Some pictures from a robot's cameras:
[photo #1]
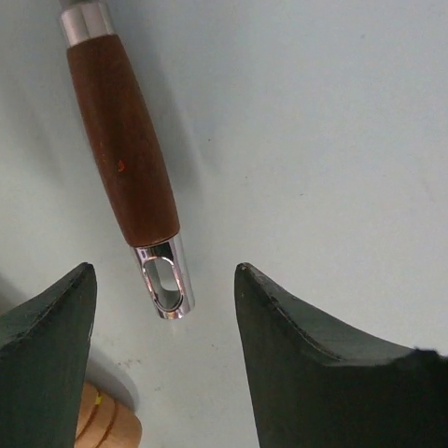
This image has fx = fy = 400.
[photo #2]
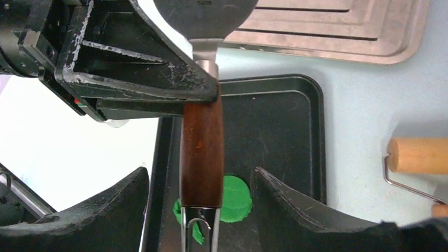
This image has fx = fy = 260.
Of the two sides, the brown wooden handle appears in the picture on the right.
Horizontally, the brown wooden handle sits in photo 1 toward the left.
